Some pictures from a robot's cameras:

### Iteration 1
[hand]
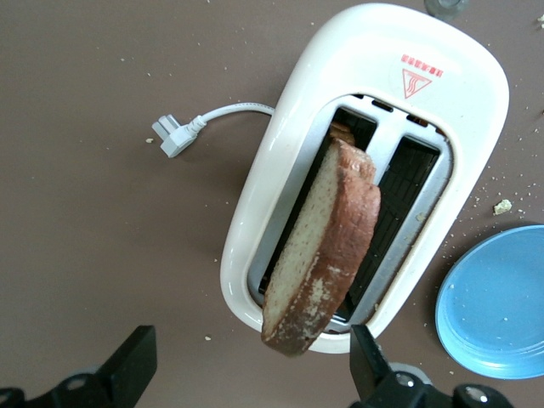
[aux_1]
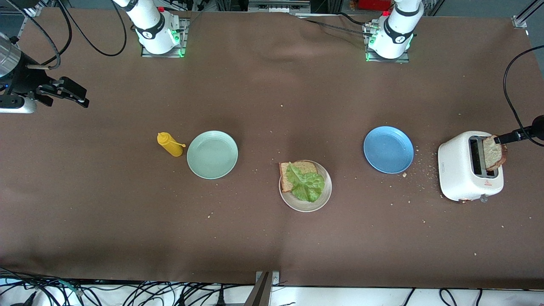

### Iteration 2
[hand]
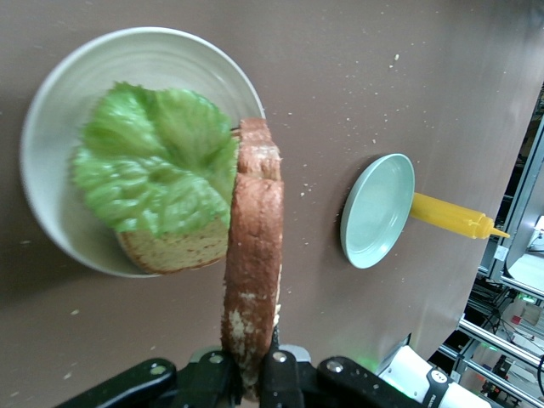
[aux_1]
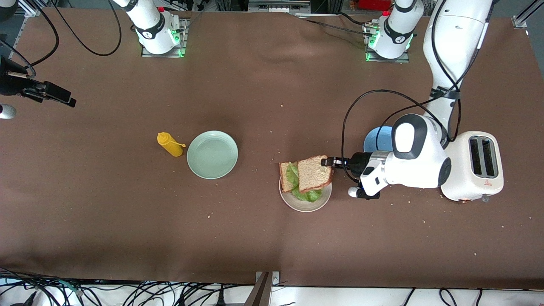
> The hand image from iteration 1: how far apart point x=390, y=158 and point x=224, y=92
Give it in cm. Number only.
20.2
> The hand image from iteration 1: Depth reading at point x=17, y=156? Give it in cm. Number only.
35.7
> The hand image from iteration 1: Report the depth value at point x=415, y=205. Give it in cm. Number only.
20.0
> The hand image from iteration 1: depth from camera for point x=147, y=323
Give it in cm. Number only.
41.6
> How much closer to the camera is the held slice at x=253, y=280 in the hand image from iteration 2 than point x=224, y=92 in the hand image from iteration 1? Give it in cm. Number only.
22.4
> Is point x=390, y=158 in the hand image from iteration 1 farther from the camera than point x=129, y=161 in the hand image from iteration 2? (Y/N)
N
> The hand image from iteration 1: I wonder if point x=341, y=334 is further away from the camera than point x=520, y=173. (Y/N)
N
